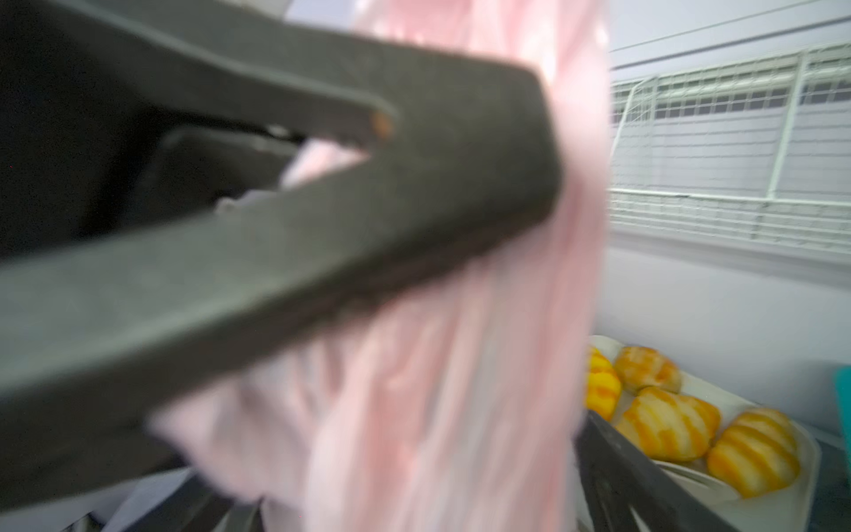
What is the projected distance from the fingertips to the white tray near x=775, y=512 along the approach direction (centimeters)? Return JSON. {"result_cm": 9.3}
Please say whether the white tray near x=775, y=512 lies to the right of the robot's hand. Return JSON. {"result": true}
